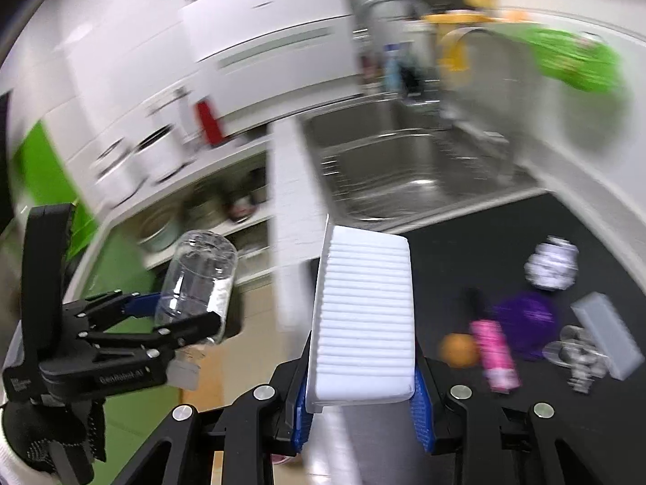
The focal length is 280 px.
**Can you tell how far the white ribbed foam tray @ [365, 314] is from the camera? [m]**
0.104

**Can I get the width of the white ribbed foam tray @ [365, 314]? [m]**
0.039

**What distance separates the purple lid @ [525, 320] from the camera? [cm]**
26.6

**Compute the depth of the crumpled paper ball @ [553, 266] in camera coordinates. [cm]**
26.4

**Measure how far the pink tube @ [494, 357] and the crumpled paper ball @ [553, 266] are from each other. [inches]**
5.1

